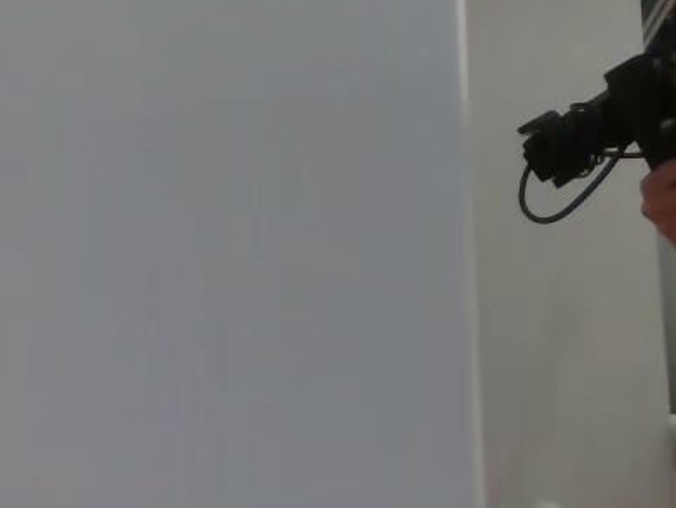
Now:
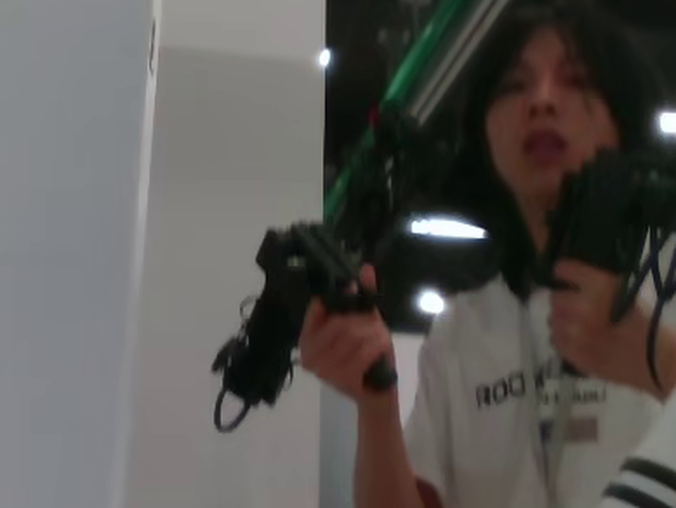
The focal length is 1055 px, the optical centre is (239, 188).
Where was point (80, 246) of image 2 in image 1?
[407, 93]
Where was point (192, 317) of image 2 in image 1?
[507, 137]
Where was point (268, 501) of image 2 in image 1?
[606, 312]
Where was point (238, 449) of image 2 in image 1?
[570, 263]
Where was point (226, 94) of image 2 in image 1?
out of view
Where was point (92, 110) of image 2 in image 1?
out of view
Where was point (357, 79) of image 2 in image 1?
out of view
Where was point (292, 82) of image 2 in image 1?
out of view
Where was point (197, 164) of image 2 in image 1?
out of view
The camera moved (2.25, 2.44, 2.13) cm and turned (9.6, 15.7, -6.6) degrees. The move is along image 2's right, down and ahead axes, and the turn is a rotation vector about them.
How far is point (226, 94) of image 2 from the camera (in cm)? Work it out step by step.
Match in image 1: out of view, so can't triangulate
Estimated depth ~ 212.3 cm
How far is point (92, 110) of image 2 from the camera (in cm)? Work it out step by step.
Match in image 1: out of view, so can't triangulate
Estimated depth ~ 83.9 cm
